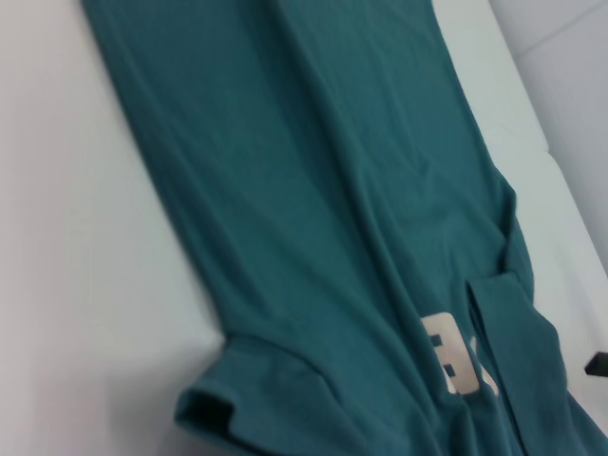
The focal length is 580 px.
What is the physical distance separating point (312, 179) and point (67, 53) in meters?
0.162

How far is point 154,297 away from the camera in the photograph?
9.99 inches

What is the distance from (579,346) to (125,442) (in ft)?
1.779

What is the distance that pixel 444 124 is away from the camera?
1.953 ft

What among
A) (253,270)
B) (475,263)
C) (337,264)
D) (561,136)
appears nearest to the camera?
(253,270)

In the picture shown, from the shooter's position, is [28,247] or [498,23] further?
[498,23]

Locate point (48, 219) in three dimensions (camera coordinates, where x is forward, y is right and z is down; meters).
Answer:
(0.233, -0.099, -0.005)

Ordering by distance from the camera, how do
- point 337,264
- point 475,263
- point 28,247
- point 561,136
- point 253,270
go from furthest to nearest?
point 561,136, point 475,263, point 337,264, point 253,270, point 28,247

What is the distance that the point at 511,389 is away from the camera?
0.448 metres

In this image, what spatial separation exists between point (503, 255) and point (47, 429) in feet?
1.467

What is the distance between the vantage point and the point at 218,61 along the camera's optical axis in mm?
357

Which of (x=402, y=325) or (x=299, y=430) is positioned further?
(x=402, y=325)

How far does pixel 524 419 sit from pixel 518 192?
12.77 inches

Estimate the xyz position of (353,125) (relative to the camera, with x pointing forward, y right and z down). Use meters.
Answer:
(0.452, 0.044, -0.083)

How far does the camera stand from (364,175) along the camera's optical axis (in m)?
0.383

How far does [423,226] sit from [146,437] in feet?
0.977

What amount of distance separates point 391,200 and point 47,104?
263mm

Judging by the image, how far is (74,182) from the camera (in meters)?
0.249

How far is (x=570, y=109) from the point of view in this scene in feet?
2.983

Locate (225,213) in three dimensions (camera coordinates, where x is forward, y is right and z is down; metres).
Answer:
(0.303, -0.038, -0.010)

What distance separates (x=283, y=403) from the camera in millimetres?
269

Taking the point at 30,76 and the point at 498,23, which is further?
the point at 498,23

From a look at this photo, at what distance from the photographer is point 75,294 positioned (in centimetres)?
22.8
